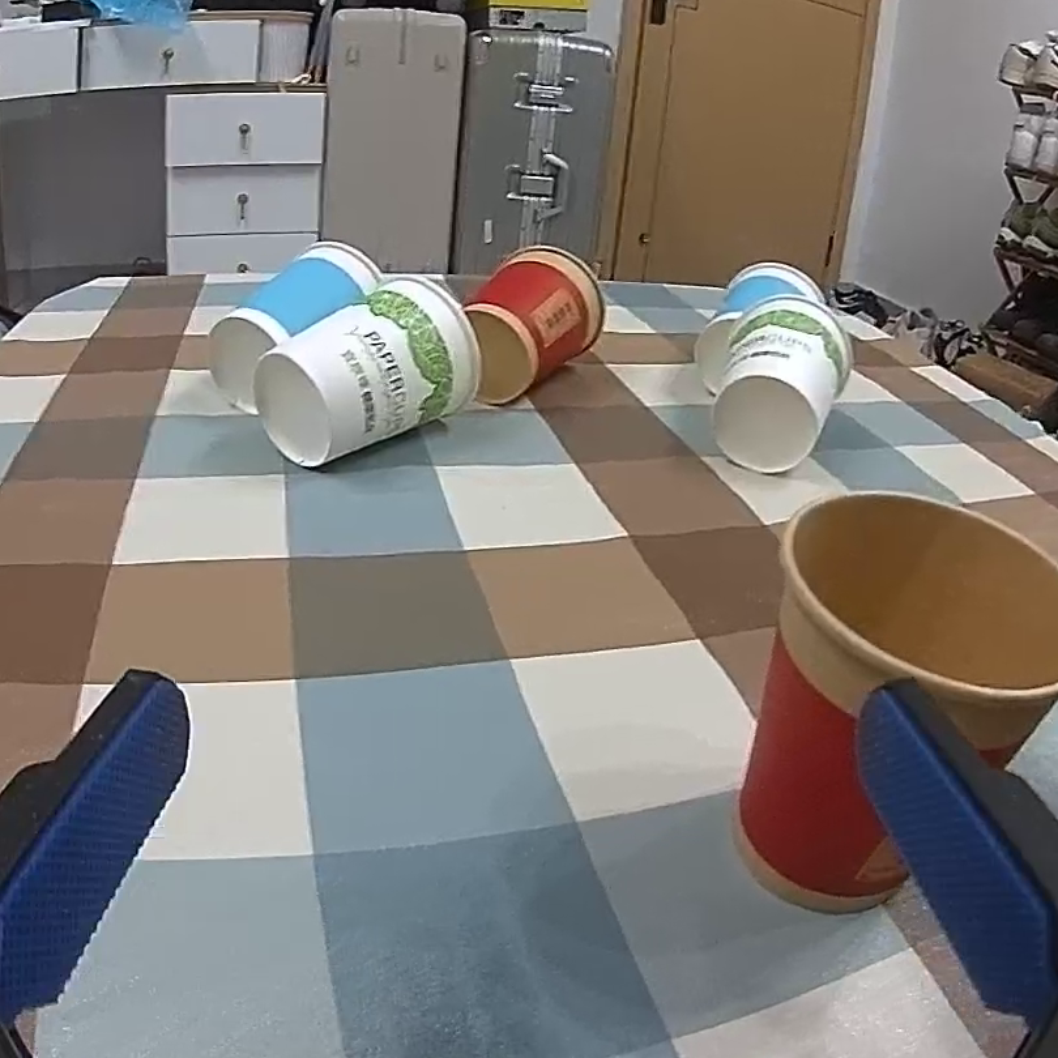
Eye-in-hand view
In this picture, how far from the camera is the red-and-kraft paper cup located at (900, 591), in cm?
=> 18.1
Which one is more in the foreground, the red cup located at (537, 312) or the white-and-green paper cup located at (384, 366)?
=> white-and-green paper cup
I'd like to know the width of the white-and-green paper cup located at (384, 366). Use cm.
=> 5.9
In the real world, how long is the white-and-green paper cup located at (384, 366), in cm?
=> 10.3
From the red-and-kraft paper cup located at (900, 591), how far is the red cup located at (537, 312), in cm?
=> 26.9
